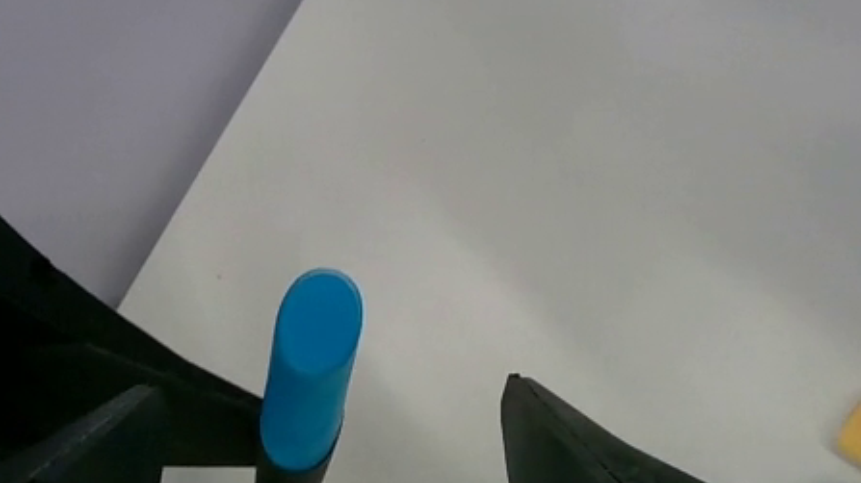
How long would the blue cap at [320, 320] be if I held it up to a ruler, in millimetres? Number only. 41
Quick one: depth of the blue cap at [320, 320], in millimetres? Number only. 138
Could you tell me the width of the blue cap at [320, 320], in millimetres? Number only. 15
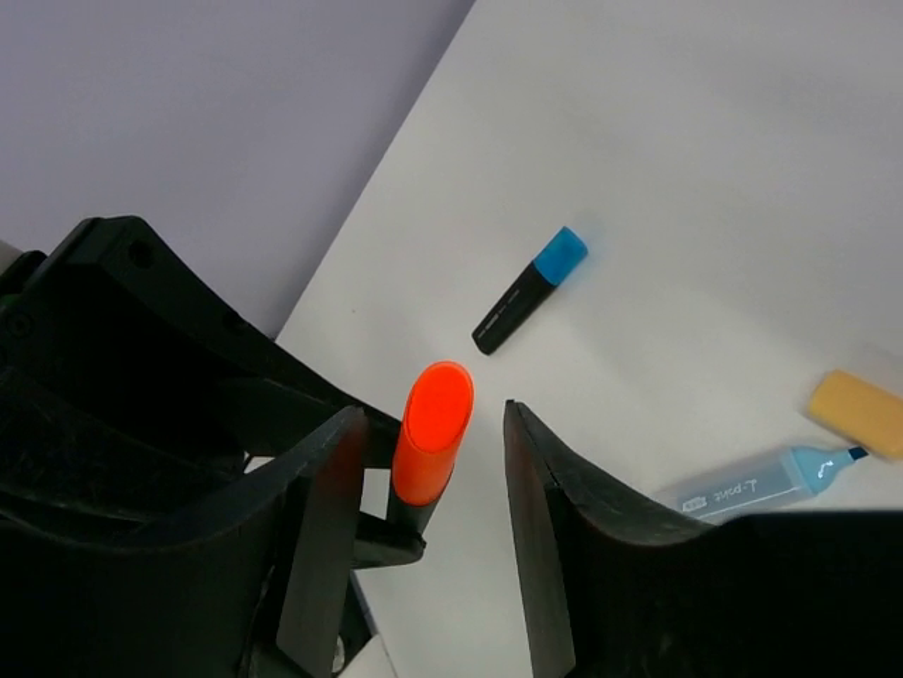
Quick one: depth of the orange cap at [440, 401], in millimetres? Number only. 133
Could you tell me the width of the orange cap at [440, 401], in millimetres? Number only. 15
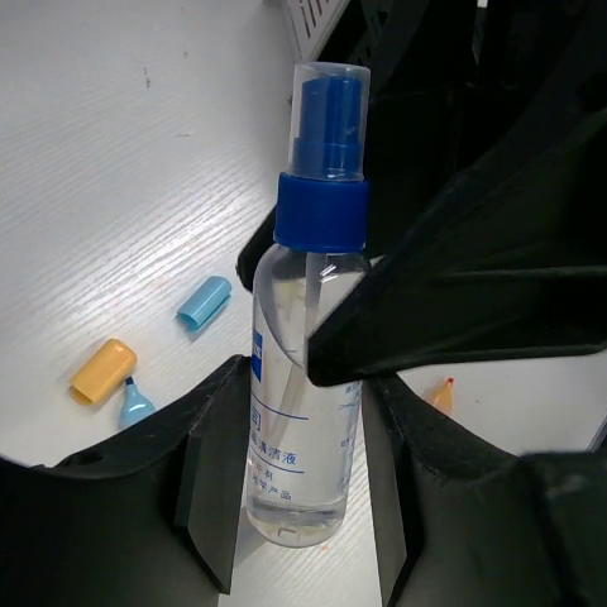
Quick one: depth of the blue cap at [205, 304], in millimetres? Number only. 350
